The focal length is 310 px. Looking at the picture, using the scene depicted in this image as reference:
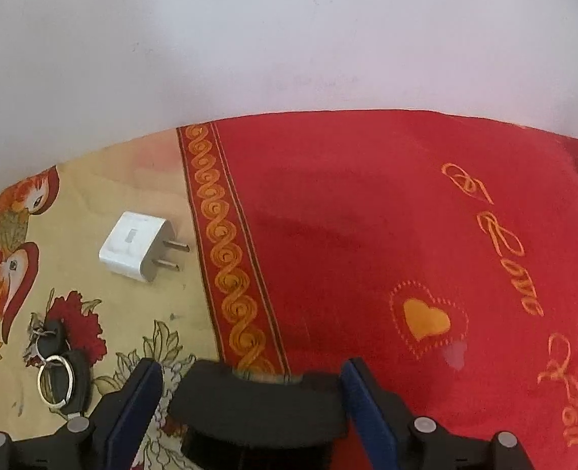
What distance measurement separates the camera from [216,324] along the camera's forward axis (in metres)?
0.133

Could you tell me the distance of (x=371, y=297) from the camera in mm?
143

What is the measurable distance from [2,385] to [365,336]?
0.201 m

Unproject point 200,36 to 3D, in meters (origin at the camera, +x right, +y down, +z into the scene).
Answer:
(-0.051, -0.131, 0.165)

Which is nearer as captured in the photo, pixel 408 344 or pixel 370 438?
pixel 370 438

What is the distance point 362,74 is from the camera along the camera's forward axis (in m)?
0.210

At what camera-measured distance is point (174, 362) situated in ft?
0.401

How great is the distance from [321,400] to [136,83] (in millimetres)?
217

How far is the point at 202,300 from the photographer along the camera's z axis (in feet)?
0.459

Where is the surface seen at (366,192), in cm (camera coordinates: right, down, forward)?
(4.7, -2.6, 18.3)

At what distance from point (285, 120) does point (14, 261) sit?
22.1 centimetres

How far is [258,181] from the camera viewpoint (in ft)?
0.607

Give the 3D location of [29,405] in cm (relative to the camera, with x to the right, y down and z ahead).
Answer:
(-13.3, 8.4, 9.9)

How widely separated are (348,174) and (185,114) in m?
0.125

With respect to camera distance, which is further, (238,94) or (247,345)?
(238,94)

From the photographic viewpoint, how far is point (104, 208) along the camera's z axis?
17.5 cm

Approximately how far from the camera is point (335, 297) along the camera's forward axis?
14.3 cm

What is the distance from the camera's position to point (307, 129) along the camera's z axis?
0.217 m

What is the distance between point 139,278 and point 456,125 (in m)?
0.274

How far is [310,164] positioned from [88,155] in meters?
0.173

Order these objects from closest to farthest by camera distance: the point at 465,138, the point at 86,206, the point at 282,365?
the point at 282,365 < the point at 86,206 < the point at 465,138

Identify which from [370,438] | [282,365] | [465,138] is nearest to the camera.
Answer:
[370,438]

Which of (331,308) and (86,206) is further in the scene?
(86,206)
